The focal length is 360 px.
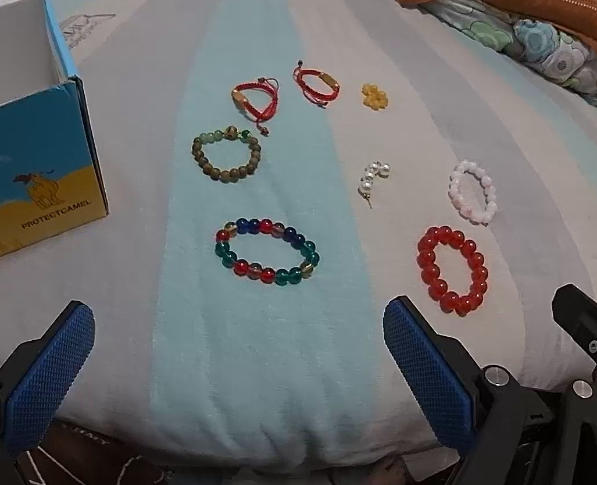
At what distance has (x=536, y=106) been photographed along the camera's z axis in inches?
22.18

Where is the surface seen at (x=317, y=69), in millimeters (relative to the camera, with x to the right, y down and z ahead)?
(31, -224, 430)

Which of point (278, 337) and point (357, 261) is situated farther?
point (357, 261)

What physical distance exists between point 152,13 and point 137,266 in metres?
0.529

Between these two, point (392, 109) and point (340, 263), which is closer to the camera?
point (340, 263)

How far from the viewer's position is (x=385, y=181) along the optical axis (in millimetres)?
317

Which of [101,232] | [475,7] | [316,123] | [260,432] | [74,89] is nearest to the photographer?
[74,89]

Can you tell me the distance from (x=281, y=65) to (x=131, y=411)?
16.22 inches

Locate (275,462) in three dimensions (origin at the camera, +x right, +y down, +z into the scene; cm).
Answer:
(-1.0, 16.5, 23.2)

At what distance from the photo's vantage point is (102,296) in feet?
0.670

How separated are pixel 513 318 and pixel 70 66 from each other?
371mm

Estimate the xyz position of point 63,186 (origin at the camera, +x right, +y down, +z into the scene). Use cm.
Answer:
(-15.0, -3.4, 19.2)

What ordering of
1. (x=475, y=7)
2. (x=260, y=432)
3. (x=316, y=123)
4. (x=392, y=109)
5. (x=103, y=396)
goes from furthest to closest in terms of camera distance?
(x=475, y=7) → (x=392, y=109) → (x=316, y=123) → (x=260, y=432) → (x=103, y=396)

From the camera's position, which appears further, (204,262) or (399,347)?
(204,262)

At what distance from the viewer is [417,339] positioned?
94 mm

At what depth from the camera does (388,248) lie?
0.898 ft

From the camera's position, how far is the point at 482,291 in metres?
0.266

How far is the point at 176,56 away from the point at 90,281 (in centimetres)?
32.7

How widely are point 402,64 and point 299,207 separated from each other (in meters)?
0.388

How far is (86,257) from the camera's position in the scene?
0.216 metres

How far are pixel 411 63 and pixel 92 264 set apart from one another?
55.0 cm

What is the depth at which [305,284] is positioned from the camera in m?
0.244

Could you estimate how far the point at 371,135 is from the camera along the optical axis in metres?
0.354
